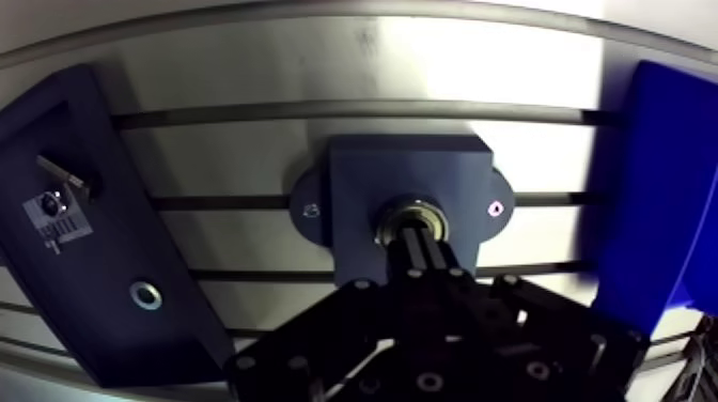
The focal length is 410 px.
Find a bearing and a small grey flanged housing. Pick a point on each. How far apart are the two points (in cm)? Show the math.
Bearing: at (397, 214), depth ~ 18.4 cm
Small grey flanged housing: at (363, 182), depth ~ 18.5 cm
Difference across the image ~ 2.1 cm
Depth difference = 18.5 - 18.4 = 0.1 cm
Straight-line distance = sqrt(difference across the image**2 + depth difference**2) = sqrt(2.1**2 + 0.1**2) = 2.1 cm
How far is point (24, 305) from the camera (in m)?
0.273
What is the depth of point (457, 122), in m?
0.196
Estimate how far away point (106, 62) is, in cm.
18.1
